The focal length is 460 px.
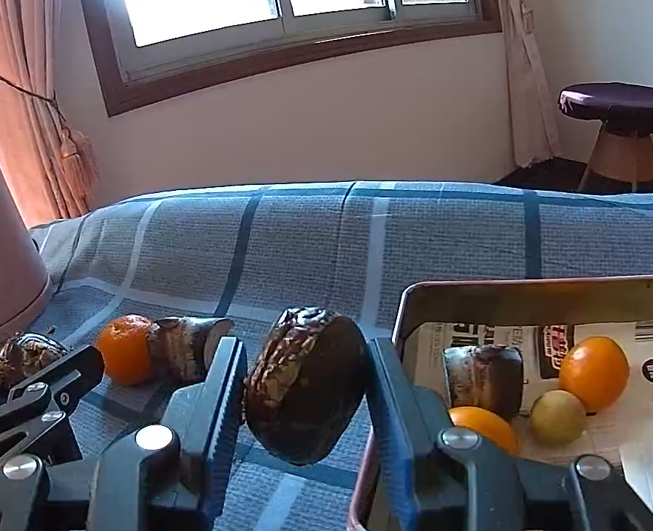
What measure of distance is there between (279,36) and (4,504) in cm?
146.5

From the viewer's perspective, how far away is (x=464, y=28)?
1750 millimetres

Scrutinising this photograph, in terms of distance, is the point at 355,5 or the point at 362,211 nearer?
the point at 362,211

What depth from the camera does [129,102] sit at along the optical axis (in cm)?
102.3

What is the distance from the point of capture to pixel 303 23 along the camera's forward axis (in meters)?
1.339

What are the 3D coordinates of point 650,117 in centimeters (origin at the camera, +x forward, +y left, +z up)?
(138.6, -128.9, 54.8)

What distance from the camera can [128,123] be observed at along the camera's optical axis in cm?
104.1

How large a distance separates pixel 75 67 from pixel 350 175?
973 mm

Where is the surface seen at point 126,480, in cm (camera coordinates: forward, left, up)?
(6.5, 3.3, -3.7)

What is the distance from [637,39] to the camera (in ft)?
5.388

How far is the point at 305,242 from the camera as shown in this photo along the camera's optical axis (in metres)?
0.326

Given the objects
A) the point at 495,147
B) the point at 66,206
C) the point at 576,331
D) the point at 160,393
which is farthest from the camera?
the point at 495,147

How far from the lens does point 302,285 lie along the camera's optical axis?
0.315 metres

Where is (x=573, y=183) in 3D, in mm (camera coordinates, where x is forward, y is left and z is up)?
(2045, -1264, 393)

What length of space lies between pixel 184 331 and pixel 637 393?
0.841 feet

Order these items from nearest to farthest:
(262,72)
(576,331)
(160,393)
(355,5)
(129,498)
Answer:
(129,498) < (576,331) < (160,393) < (262,72) < (355,5)

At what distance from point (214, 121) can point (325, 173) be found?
440 mm

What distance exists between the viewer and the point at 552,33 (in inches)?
77.80

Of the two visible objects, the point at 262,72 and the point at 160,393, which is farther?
the point at 262,72

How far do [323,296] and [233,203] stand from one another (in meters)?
0.118

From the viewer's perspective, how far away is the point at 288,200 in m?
0.347

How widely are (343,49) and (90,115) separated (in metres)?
0.844

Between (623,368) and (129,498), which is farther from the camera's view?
(623,368)
